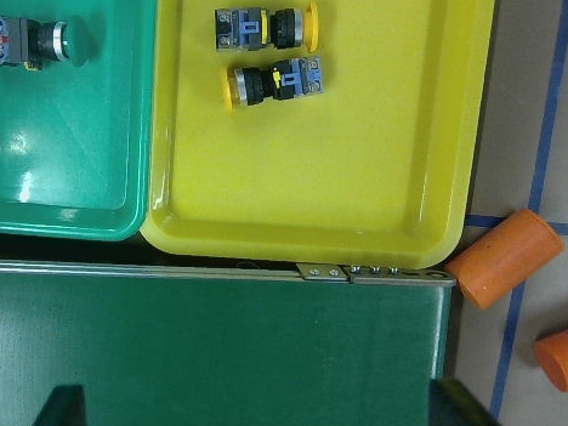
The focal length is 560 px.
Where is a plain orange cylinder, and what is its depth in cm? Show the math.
Location: (522, 243)
Edges: (461, 289), (548, 224)
Size in pixels = sqrt((548 - 461)^2 + (289 - 224)^2) = 109 px
Actual size ≈ 8.6 cm
Distance from the camera = focal length * actual size / size in pixels = 560 * 8.6 / 109 = 44.2 cm
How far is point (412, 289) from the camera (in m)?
0.423
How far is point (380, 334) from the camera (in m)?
0.428
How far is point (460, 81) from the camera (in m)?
0.439
